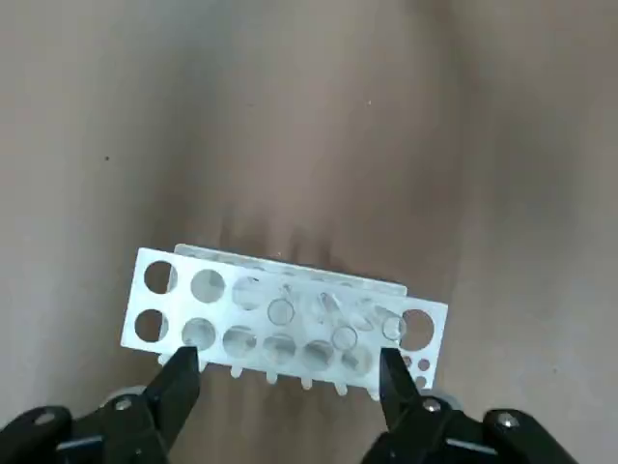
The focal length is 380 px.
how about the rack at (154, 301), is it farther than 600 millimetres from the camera no
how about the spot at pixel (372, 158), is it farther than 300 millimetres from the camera yes
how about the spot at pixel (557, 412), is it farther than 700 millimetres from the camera no
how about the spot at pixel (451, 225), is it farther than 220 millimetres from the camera yes
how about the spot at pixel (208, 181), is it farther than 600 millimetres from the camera no
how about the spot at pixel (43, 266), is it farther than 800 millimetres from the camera no
